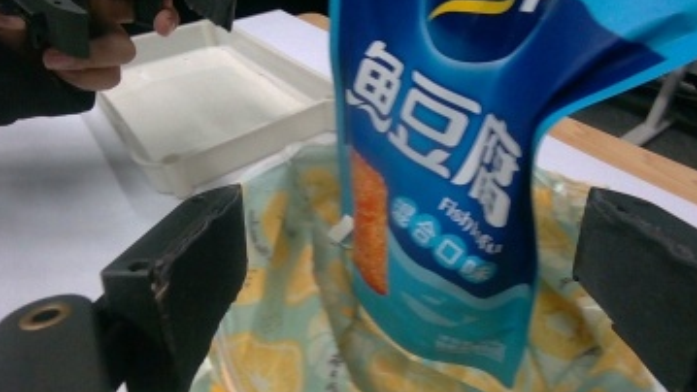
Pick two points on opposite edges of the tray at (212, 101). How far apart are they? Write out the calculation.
Physical size ≈ 20.4 cm
Edges: (120, 135), (290, 58)
Size in the image = √((290 − 120)² + (135 − 58)²) = 187 px
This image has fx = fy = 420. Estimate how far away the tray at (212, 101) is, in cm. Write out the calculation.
Depth = focal length × physical size / size in the image = 420 × 20.4 / 187 = 45.8 cm
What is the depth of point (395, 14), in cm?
19.7
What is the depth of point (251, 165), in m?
0.397
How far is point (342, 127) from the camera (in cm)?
26.0
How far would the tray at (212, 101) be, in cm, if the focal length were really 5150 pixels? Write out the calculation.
Depth = focal length × physical size / size in the image = 5150 × 20.4 / 187 = 561.8 cm
